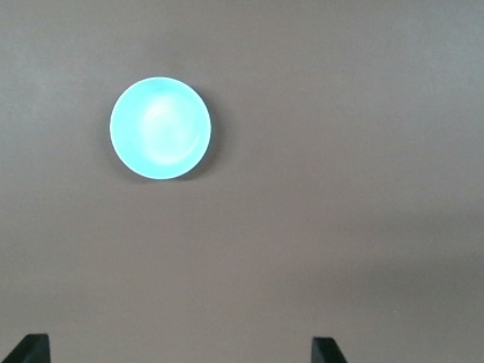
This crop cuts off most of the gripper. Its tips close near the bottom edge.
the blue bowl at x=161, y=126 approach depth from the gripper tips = 416 mm.
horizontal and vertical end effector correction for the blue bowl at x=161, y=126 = 53 mm left / 85 mm up.
